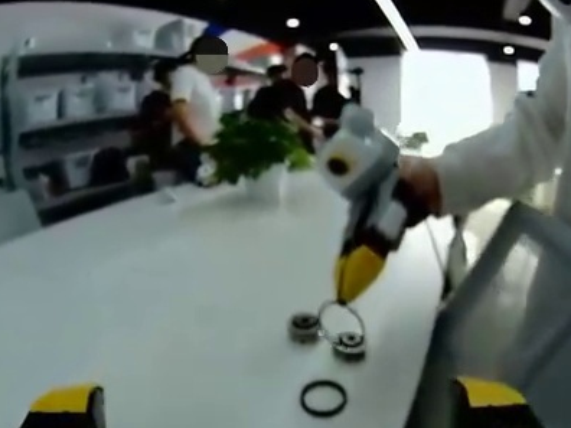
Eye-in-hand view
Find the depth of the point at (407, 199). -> Somewhere near 27.5 cm.
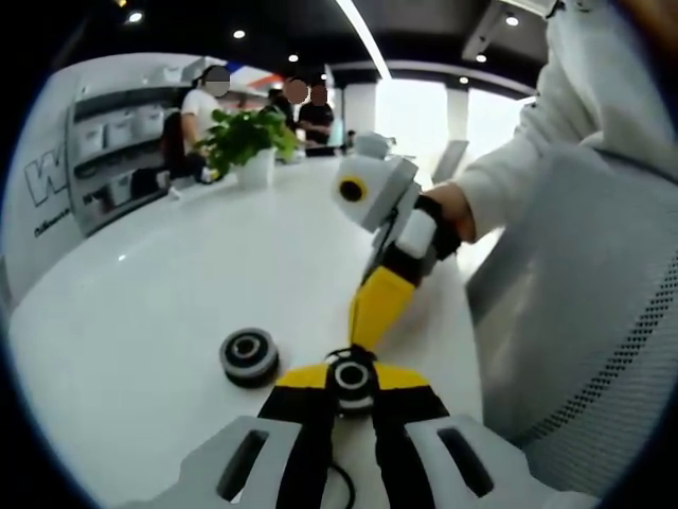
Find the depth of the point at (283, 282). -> Somewhere near 23.1 cm.
